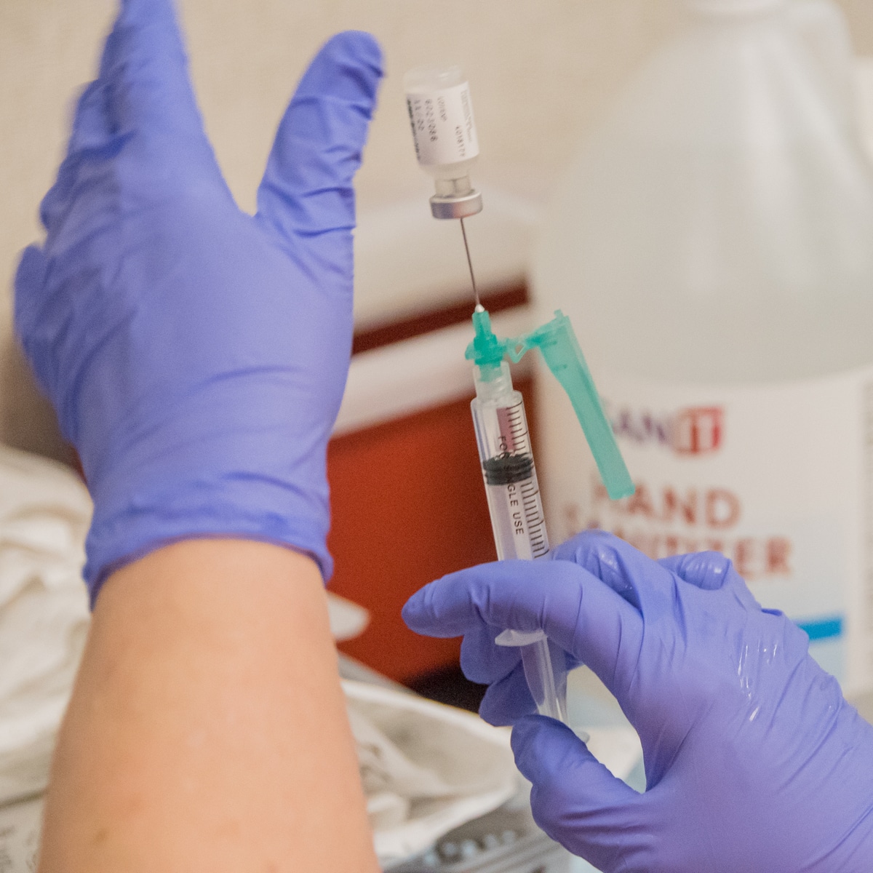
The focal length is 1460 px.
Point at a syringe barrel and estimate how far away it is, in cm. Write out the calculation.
Pixel: (509, 468)
Opposite edges: (492, 375), (524, 558)
Span in pixels = √((524 - 492)² + (558 - 375)²) = 186 px
True span ≈ 4.3 cm
Depth = focal length × true span / span in pixels = 1460 × 4.3 / 186 = 33.8 cm
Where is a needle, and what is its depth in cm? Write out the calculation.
Pixel: (471, 267)
Opposite edges: (461, 219), (479, 310)
Span in pixels = √((479 - 461)² + (310 - 219)²) = 93 px
True span ≈ 2.0 cm
Depth = focal length × true span / span in pixels = 1460 × 2.0 / 93 = 31.4 cm
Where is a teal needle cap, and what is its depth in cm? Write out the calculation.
Pixel: (570, 380)
Opposite edges: (477, 307), (633, 492)
Span in pixels = √((633 - 477)² + (492 - 307)²) = 242 px
True span ≈ 5.5 cm
Depth = focal length × true span / span in pixels = 1460 × 5.5 / 242 = 33.2 cm
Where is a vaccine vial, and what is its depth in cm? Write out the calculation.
Pixel: (444, 137)
Opposite edges: (431, 67), (459, 217)
Span in pixels = √((459 - 431)² + (217 - 67)²) = 153 px
True span ≈ 3.5 cm
Depth = focal length × true span / span in pixels = 1460 × 3.5 / 153 = 33.4 cm
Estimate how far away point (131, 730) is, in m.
0.274
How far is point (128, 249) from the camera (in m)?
0.332
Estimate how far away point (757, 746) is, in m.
0.314
